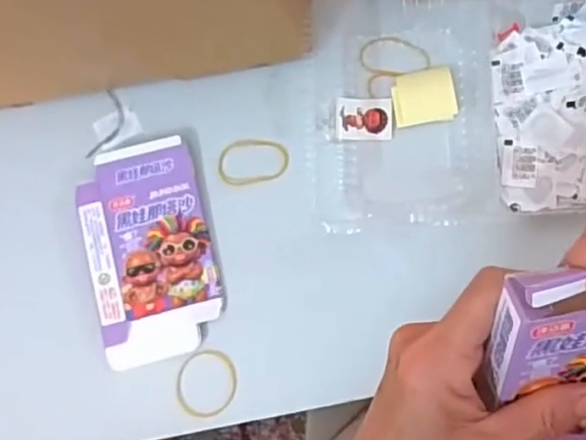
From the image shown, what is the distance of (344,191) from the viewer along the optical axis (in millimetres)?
444

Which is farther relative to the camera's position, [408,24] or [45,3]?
[408,24]

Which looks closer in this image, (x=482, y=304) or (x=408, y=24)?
(x=482, y=304)

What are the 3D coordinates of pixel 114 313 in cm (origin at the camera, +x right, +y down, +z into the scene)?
(-11.9, 6.5, 46.5)

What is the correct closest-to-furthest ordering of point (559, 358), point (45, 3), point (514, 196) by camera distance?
1. point (559, 358)
2. point (45, 3)
3. point (514, 196)

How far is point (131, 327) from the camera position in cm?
46.4

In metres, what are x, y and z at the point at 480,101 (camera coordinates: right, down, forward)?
(0.131, -0.083, 0.422)

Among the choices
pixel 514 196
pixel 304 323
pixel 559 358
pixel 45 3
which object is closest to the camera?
pixel 559 358

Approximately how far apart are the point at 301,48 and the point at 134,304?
210 millimetres

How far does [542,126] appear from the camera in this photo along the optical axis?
0.40m

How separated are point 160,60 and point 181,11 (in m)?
0.09

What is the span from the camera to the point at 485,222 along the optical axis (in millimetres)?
417

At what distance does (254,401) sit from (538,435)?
0.816 ft

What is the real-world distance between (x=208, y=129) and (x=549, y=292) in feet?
1.07

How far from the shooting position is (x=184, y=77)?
48.9 centimetres

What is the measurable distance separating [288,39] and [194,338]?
0.21 metres

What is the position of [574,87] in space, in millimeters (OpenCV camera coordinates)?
(190, -90, 396)

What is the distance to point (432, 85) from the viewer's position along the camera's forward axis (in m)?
0.43

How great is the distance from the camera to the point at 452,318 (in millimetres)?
239

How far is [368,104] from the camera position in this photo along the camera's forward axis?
45.1cm

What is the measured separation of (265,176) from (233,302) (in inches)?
3.62

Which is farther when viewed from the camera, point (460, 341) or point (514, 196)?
point (514, 196)

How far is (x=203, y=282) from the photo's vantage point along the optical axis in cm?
45.7
